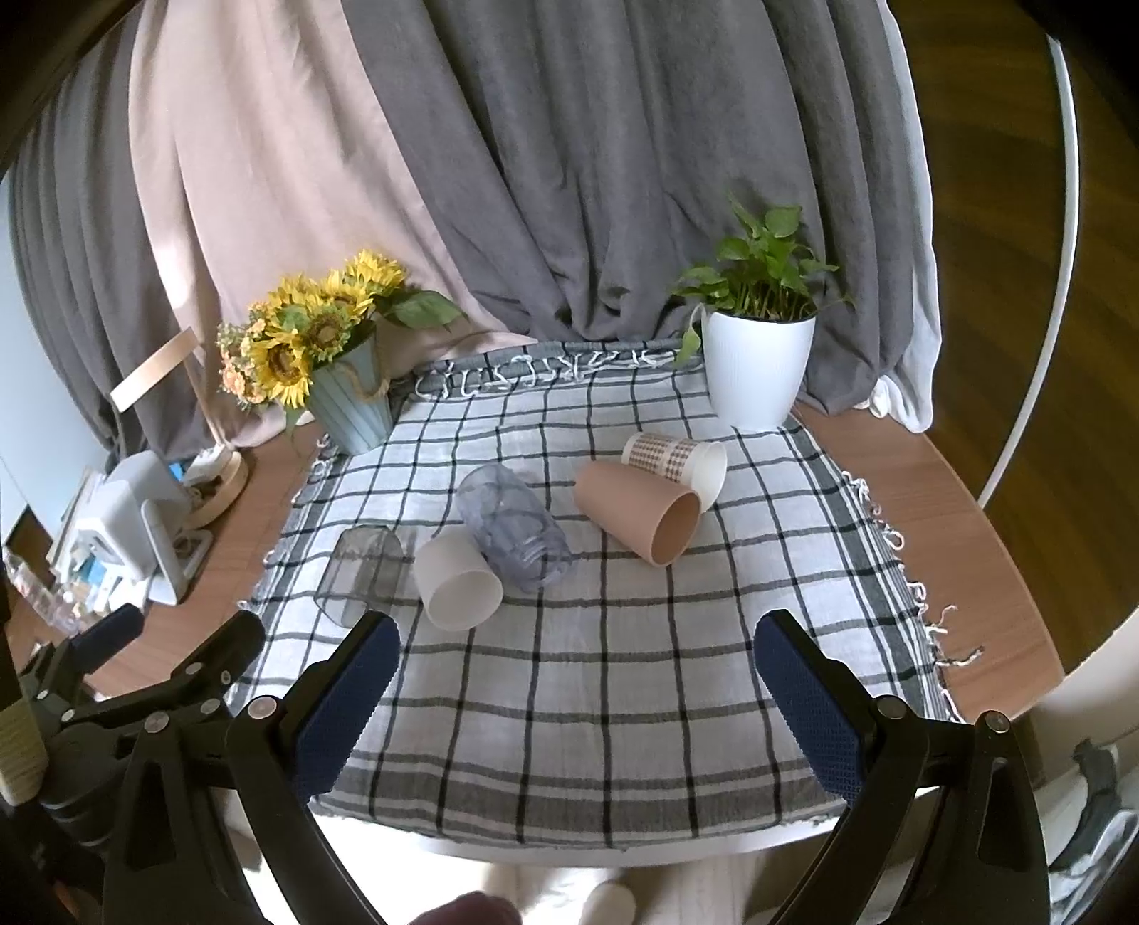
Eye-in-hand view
Measure how far the patterned paper cup located at (694,464) and the checked cloth located at (606,711) are from each other.
[A] 0.114 m
[B] 0.232 m
B
For a 0.09 m opening, is the tan cup located at (642,509) narrow enough?
[A] No
[B] Yes
B
From this vantage point, how far off is the white plant pot?
[A] 0.450 m
[B] 0.914 m
[C] 1.856 m
A
the depth at the checked cloth?
[A] 0.303 m
[B] 0.149 m
[C] 0.615 m
[D] 0.074 m
A
Tell me the actual length of the tan cup located at (642,509).
[A] 0.122 m
[B] 0.239 m
A
